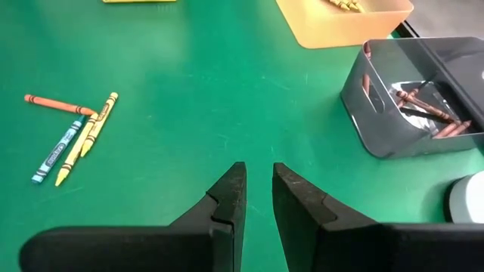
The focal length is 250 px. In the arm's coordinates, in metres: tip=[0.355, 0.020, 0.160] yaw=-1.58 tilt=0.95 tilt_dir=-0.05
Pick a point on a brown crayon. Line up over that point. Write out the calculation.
Brown crayon: pixel (402, 94)
Where the gripper would land: (241, 243)
Offset right in the picture: about 0.232 m
Offset up in the picture: about 0.199 m
Picture right, in the arm's axes = (cos(yaw), sin(yaw)) = (cos(-1.58), sin(-1.58)) = (-0.009, -1.000)
Picture up, in the arm's axes = (-sin(yaw), cos(yaw)) = (1.000, -0.009)
Move = offset right * picture right + offset up * picture up = 0.232 * (-0.009, -1.000) + 0.199 * (1.000, -0.009) = (0.197, -0.234) m
Target = tip + move = (0.355, 0.020) + (0.197, -0.234) = (0.552, -0.214) m
Length of the move = sqrt(0.197^2 + (-0.234)^2) = 0.306 m
Lined up already (within 0.02 m)? 0.306 >= 0.02, so no
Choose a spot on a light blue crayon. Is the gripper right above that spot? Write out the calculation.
Light blue crayon: pixel (48, 163)
Where the gripper would land: (241, 243)
Offset right in the picture: about -0.210 m
Offset up in the picture: about 0.072 m
Picture right, in the arm's axes = (cos(yaw), sin(yaw)) = (cos(-1.58), sin(-1.58)) = (-0.009, -1.000)
Picture up, in the arm's axes = (-sin(yaw), cos(yaw)) = (1.000, -0.009)
Move = offset right * picture right + offset up * picture up = -0.210 * (-0.009, -1.000) + 0.072 * (1.000, -0.009) = (0.074, 0.209) m
Target = tip + move = (0.355, 0.020) + (0.074, 0.209) = (0.429, 0.229) m
Length of the move = sqrt(0.074^2 + 0.209^2) = 0.222 m
Lined up (within 0.02 m)? 0.222 >= 0.02, so no
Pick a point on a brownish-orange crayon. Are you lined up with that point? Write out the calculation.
Brownish-orange crayon: pixel (42, 101)
Where the gripper would land: (241, 243)
Offset right in the picture: about -0.247 m
Offset up in the picture: about 0.154 m
Picture right, in the arm's axes = (cos(yaw), sin(yaw)) = (cos(-1.58), sin(-1.58)) = (-0.009, -1.000)
Picture up, in the arm's axes = (-sin(yaw), cos(yaw)) = (1.000, -0.009)
Move = offset right * picture right + offset up * picture up = -0.247 * (-0.009, -1.000) + 0.154 * (1.000, -0.009) = (0.156, 0.246) m
Target = tip + move = (0.355, 0.020) + (0.156, 0.246) = (0.511, 0.266) m
Length of the move = sqrt(0.156^2 + 0.246^2) = 0.291 m
Lined up (within 0.02 m)? 0.291 >= 0.02, so no
